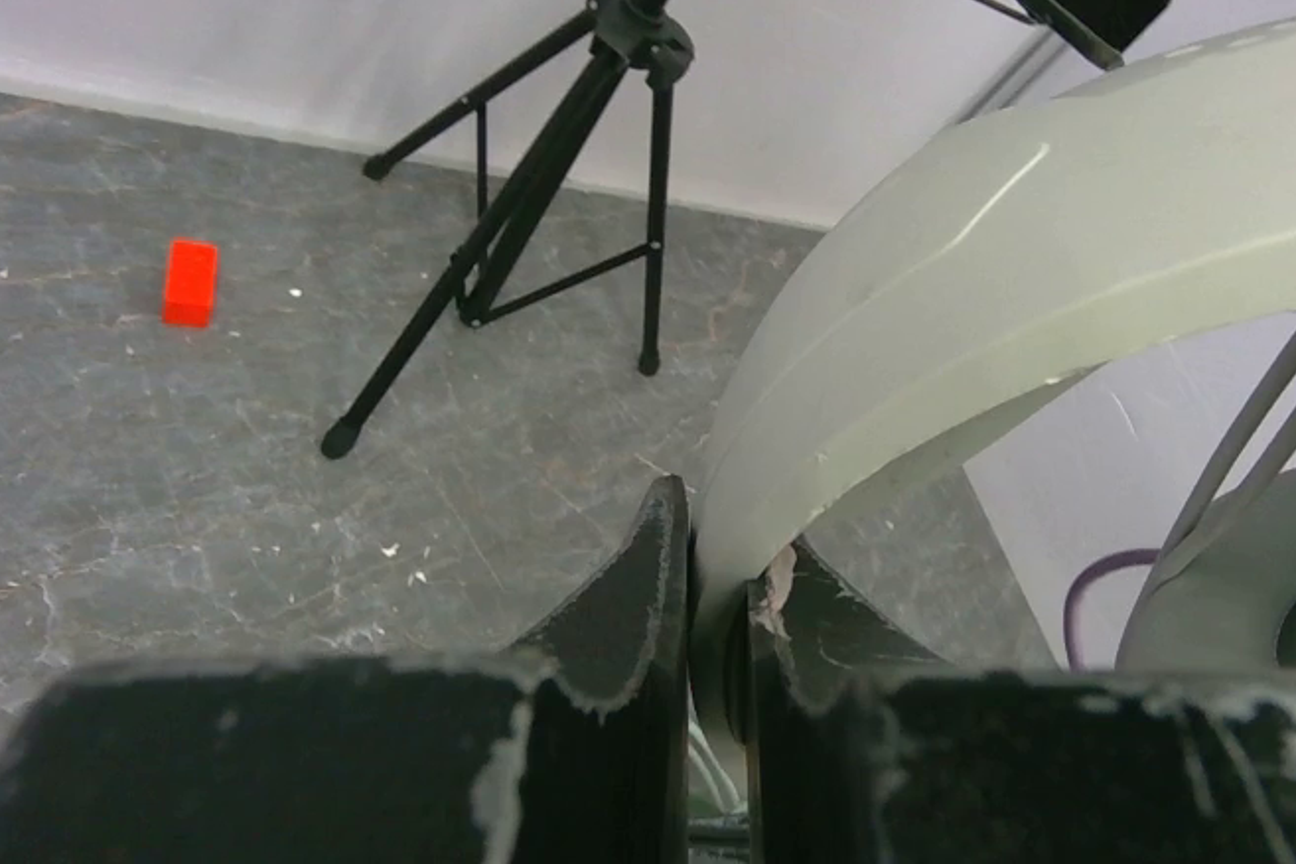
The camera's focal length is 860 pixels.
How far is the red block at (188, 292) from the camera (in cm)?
57.0
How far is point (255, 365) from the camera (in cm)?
55.4
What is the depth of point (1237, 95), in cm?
7.3
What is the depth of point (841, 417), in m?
0.087
